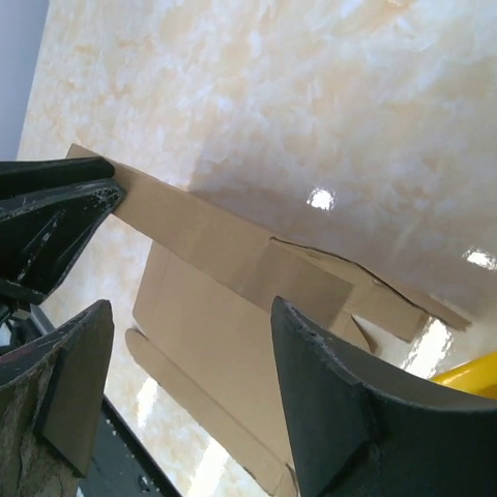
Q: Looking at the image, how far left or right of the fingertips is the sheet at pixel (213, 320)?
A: 1.4 cm to the right.
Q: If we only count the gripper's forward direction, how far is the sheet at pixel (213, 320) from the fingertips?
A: 11.0 cm.
